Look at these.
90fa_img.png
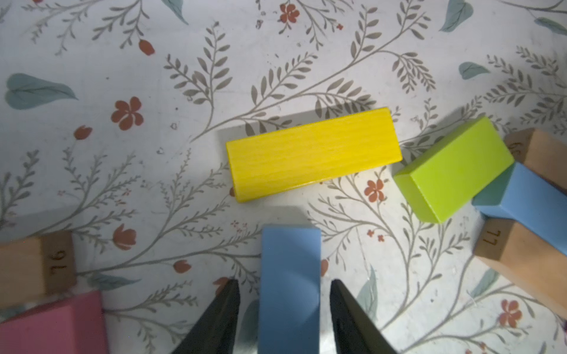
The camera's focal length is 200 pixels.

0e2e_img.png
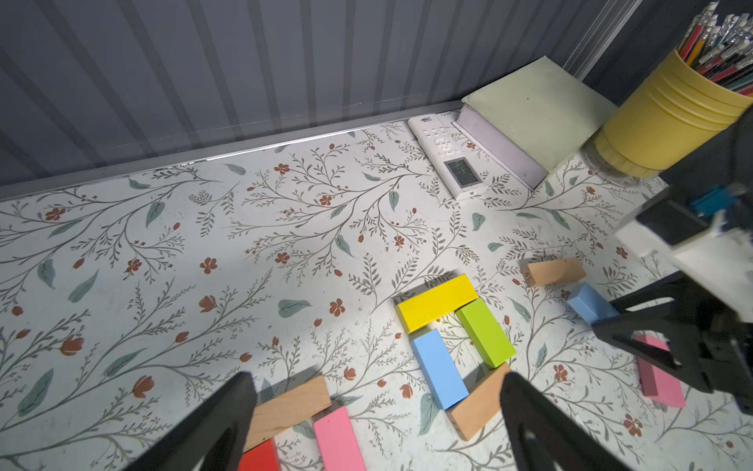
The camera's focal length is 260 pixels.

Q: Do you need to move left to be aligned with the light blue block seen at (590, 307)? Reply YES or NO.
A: NO
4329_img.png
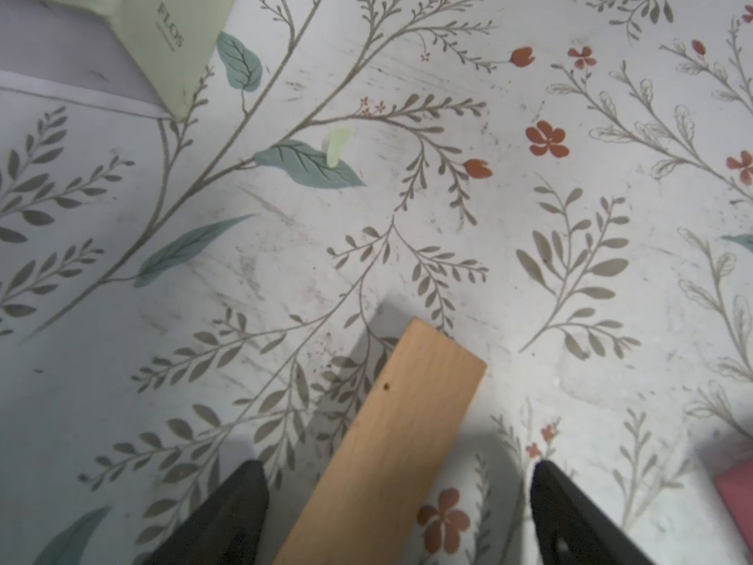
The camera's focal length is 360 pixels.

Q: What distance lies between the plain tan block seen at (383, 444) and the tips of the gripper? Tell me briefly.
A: Measured from the fingertips, the plain tan block seen at (383, 444) is 0.5 inches away.
